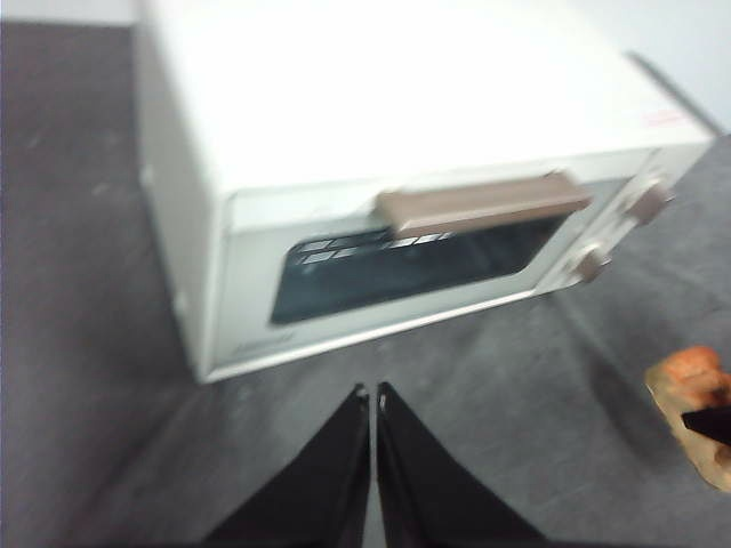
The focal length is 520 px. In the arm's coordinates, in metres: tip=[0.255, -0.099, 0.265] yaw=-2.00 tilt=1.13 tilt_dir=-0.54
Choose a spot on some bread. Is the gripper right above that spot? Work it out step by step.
Bread: at (691, 394)
Where the gripper would land: below the image
Error right in the image ≈ 0.268 m
Error up in the image ≈ 0.121 m
Image right, in the arm's axes = (cos(yaw), sin(yaw)) = (cos(-2.00), sin(-2.00)) = (-0.416, -0.909)
Image up, in the arm's axes = (-sin(yaw), cos(yaw)) = (0.909, -0.416)
Move = error right × image right + error up × image up = 0.268 × (-0.416, -0.909) + 0.121 × (0.909, -0.416) = (-0.001, -0.294) m
Target = tip + move = (0.255, -0.099) + (-0.001, -0.294) = (0.254, -0.393) m
Distance to move = √((-0.001)² + (-0.294)²) = 0.294 m
Lined up (within 0.02 m)? 0.294 ≥ 0.02, so no
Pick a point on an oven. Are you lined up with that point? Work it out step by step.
Oven: at (400, 103)
Where the gripper would land: below the image
Error right in the image ≈ 0.021 m
Error up in the image ≈ 0.195 m
Image right, in the arm's axes = (cos(yaw), sin(yaw)) = (cos(-2.00), sin(-2.00)) = (-0.416, -0.909)
Image up, in the arm's axes = (-sin(yaw), cos(yaw)) = (0.909, -0.416)
Move = error right × image right + error up × image up = 0.021 × (-0.416, -0.909) + 0.195 × (0.909, -0.416) = (0.169, -0.100) m
Target = tip + move = (0.255, -0.099) + (0.169, -0.100) = (0.424, -0.199) m
Distance to move = √(0.169² + (-0.100)²) = 0.196 m
Lined up (within 0.02 m)? 0.196 ≥ 0.02, so no
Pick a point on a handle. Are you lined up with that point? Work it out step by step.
Handle: at (486, 204)
Where the gripper would land: below the image
Error right in the image ≈ 0.072 m
Error up in the image ≈ 0.145 m
Image right, in the arm's axes = (cos(yaw), sin(yaw)) = (cos(-2.00), sin(-2.00)) = (-0.416, -0.909)
Image up, in the arm's axes = (-sin(yaw), cos(yaw)) = (0.909, -0.416)
Move = error right × image right + error up × image up = 0.072 × (-0.416, -0.909) + 0.145 × (0.909, -0.416) = (0.102, -0.126) m
Target = tip + move = (0.255, -0.099) + (0.102, -0.126) = (0.357, -0.225) m
Distance to move = √(0.102² + (-0.126)²) = 0.162 m
Lined up (within 0.02 m)? 0.162 ≥ 0.02, so no
